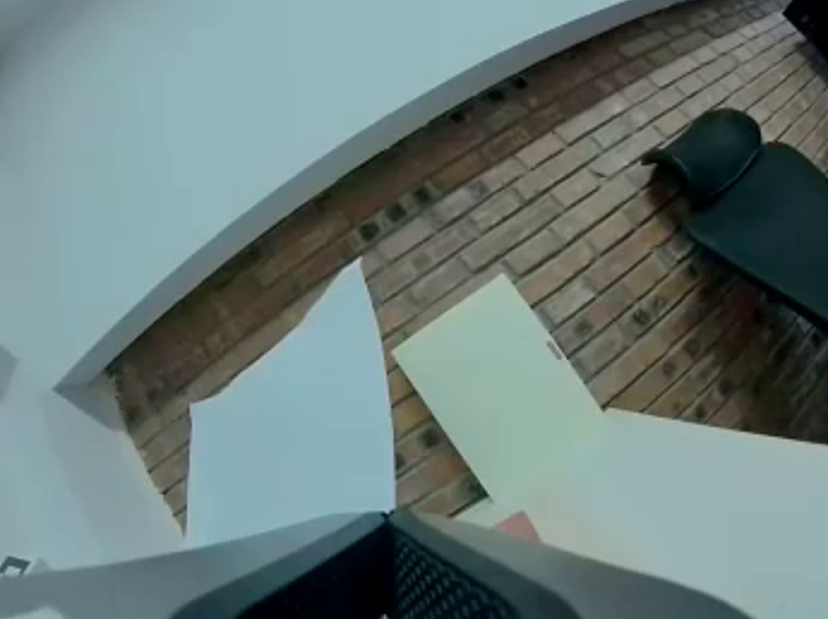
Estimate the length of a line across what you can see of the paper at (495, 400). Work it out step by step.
Real size ≈ 23.0 cm
Opposite edges: (448, 433), (560, 355)
Size in pixels = √((560 - 448)² + (433 - 355)²) = 136 px
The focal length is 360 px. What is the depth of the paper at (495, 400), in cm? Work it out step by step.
Distance from the camera = focal length × real size / size in pixels = 360 × 23.0 / 136 = 60.9 cm
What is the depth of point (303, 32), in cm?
63.9
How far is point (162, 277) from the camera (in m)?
0.610
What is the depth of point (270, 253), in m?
0.747
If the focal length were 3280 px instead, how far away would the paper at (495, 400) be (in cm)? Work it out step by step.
Distance from the camera = focal length × real size / size in pixels = 3280 × 23.0 / 136 = 554.7 cm
